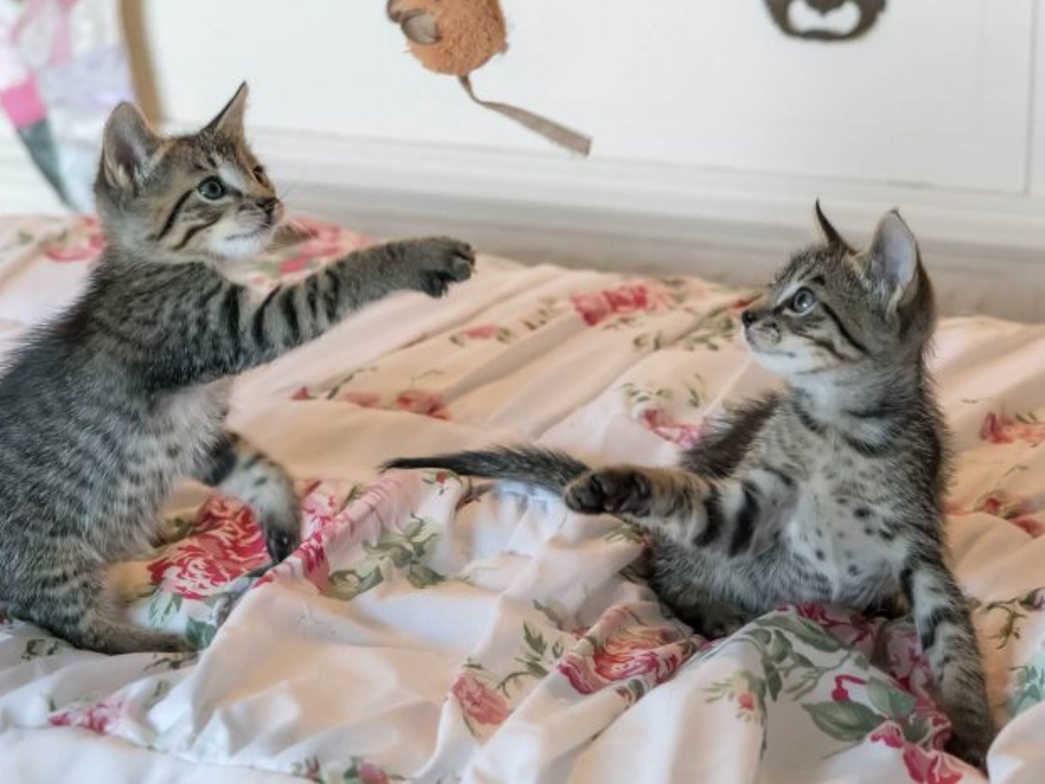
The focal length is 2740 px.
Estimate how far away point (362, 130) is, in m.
2.046
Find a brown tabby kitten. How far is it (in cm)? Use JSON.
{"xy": [122, 387], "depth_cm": 142.0}
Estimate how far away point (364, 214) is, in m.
2.055
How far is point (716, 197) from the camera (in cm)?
190.4
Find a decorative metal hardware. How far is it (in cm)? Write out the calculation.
Position in the image: (823, 5)
Endpoints: (764, 4), (882, 10)
Span in pixels = √((882 - 764)² + (10 - 4)²) = 118 px
True span ≈ 8.0 cm
Depth = focal length · true span / span in pixels = 2740 · 8.0 / 118 = 185.8 cm
